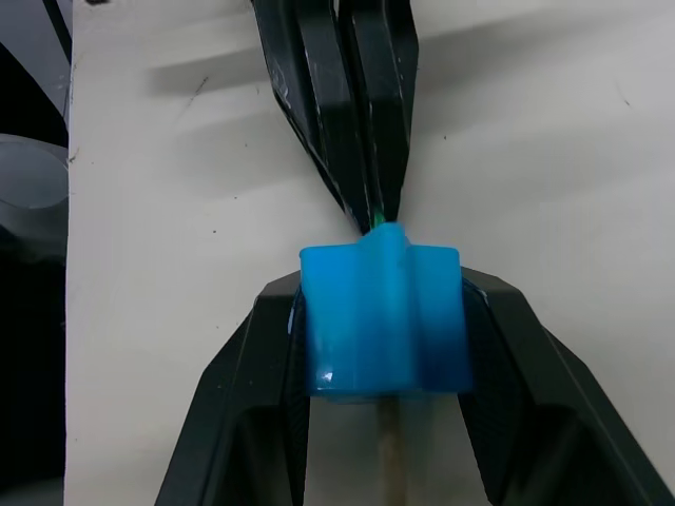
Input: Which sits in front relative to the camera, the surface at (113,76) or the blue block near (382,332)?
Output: The blue block near (382,332), it seems.
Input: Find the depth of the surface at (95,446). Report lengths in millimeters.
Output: 90 mm or so.
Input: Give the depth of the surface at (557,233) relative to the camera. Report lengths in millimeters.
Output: Estimated at 104 mm.
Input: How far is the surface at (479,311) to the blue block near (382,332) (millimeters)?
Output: Straight line: 18 mm.
